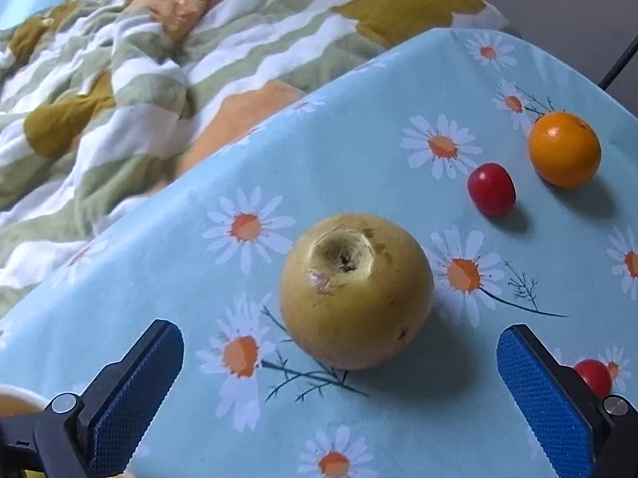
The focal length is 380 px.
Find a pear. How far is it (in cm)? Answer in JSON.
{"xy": [357, 289], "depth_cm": 14.0}
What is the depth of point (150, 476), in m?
0.138
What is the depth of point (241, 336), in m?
0.183
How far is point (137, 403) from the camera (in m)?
0.076
